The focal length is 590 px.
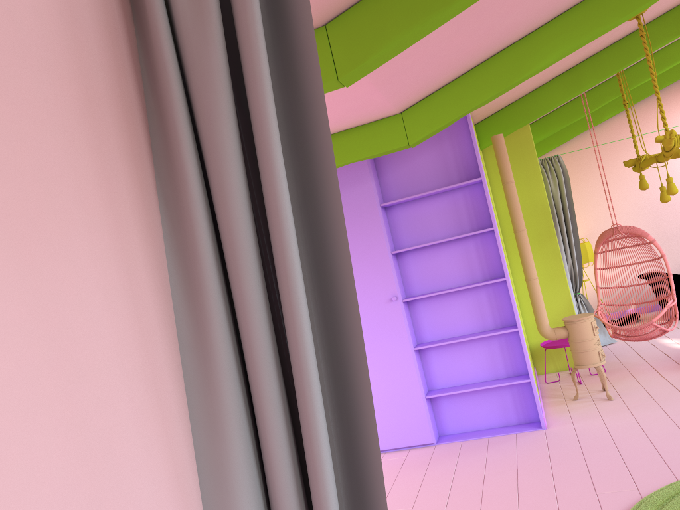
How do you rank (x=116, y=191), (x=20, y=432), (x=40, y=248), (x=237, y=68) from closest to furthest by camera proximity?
(x=20, y=432), (x=40, y=248), (x=116, y=191), (x=237, y=68)

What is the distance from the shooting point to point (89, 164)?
965 millimetres

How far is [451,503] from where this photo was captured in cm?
420

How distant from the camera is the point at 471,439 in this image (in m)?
5.48

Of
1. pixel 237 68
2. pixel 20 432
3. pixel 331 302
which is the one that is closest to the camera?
pixel 20 432

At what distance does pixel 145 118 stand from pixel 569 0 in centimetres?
398

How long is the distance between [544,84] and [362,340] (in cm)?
608

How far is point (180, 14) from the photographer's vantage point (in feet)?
3.59

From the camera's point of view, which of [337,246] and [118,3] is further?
[118,3]

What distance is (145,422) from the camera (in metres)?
0.95

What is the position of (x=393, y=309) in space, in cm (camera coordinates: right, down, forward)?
(51, 46, 562)

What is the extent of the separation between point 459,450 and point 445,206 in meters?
2.27

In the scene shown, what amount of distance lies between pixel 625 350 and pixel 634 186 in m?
3.58

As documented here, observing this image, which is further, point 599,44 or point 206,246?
point 599,44

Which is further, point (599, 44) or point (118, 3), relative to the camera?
point (599, 44)

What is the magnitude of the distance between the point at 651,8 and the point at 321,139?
5.81 metres

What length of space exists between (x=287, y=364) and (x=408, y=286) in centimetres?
469

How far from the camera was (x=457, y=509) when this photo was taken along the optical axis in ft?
13.4

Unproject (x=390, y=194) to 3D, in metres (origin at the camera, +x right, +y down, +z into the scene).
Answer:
(0.50, -0.67, 5.85)

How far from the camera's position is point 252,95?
1.03 m

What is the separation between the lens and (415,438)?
5604 millimetres

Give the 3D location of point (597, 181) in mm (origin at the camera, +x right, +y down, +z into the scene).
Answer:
(4430, -1377, 10112)

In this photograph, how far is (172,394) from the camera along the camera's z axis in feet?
3.40
